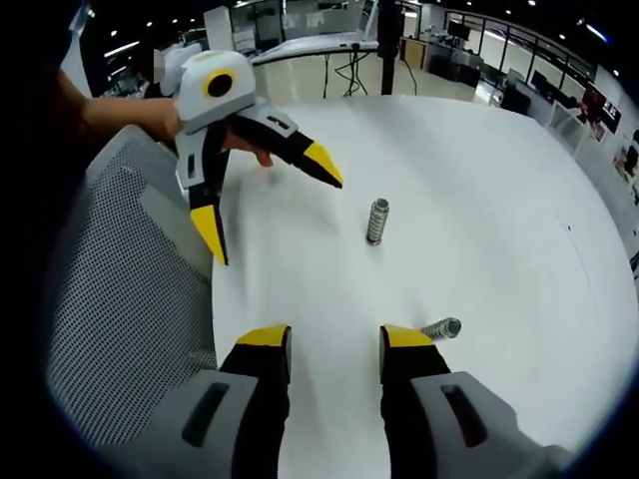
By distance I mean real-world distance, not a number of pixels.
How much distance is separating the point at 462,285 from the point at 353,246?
0.123 metres

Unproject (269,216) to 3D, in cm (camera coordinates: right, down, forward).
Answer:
(-6.9, -2.3, 24.3)

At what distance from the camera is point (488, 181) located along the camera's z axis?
263 mm

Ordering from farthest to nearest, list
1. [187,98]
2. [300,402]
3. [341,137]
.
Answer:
[341,137], [300,402], [187,98]

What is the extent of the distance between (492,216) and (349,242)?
206 mm

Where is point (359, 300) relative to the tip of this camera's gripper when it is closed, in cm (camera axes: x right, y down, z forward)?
(2.5, -0.3, 5.7)

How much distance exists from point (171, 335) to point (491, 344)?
0.330 metres

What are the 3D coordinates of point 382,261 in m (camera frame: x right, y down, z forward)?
(0.054, 0.026, 0.202)

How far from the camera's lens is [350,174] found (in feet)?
0.899

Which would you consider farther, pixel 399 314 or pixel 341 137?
pixel 341 137

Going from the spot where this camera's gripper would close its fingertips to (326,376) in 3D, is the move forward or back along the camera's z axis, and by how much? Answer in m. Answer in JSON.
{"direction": "forward", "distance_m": 0.022}

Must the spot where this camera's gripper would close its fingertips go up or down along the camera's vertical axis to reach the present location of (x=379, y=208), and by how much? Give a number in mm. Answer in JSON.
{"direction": "up", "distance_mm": 84}

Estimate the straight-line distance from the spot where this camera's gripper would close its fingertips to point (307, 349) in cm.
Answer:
5.5

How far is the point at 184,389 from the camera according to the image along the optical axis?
0.142 feet

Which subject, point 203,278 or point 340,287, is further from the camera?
point 203,278

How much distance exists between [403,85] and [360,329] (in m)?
3.508

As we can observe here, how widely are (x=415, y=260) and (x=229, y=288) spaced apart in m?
0.192

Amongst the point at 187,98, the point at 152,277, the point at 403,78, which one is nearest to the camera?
the point at 187,98

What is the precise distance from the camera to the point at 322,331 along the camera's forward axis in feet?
0.555

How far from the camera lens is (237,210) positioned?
25.3 cm

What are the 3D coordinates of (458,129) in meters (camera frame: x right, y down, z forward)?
(0.285, -0.232, 0.354)

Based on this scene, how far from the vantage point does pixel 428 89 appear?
2.499 metres

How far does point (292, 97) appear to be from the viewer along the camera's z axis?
7.408ft

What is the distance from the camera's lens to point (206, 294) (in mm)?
232

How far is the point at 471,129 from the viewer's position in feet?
1.178

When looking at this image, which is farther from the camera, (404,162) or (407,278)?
(404,162)

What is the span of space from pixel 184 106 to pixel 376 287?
0.744ft
